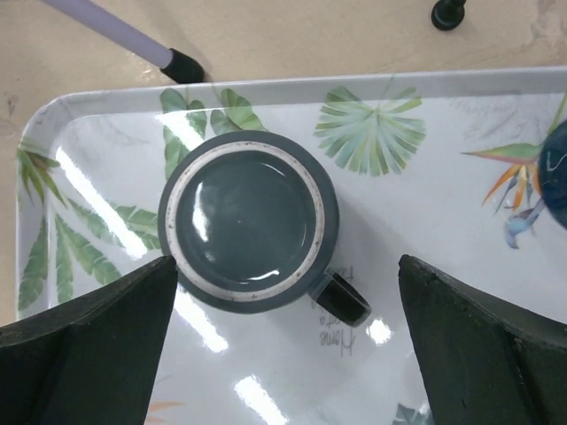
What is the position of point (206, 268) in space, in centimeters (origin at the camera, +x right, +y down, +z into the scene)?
(-3.4, 2.5, 16.9)

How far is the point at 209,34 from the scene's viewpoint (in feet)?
0.894

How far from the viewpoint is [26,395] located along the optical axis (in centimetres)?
6.7

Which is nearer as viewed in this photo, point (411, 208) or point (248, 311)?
point (248, 311)

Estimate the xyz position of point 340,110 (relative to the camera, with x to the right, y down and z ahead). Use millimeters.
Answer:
(38, -68, 257)

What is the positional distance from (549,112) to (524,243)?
8.6 cm

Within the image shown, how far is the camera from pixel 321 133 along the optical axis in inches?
10.11

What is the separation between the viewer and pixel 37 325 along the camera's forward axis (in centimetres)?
8.2

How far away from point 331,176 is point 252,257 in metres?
0.107

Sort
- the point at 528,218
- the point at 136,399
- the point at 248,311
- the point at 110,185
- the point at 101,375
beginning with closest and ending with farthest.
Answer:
1. the point at 101,375
2. the point at 136,399
3. the point at 248,311
4. the point at 528,218
5. the point at 110,185

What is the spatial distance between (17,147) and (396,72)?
0.276 m

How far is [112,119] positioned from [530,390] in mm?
280

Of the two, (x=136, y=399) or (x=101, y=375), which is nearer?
(x=101, y=375)

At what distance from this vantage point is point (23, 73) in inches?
11.18

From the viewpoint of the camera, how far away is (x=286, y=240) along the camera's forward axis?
0.167 metres

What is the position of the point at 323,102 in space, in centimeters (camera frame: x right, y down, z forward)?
(2.7, -7.4, 25.8)

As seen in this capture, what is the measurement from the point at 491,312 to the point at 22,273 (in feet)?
0.932

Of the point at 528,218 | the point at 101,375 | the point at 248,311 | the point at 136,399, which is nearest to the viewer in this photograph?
the point at 101,375

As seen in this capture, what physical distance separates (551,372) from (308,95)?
22.2 cm

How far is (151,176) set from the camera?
26.6 centimetres

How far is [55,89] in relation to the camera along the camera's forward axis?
28.1cm

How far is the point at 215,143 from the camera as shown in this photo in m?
0.167

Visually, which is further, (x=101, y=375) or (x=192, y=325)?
(x=192, y=325)
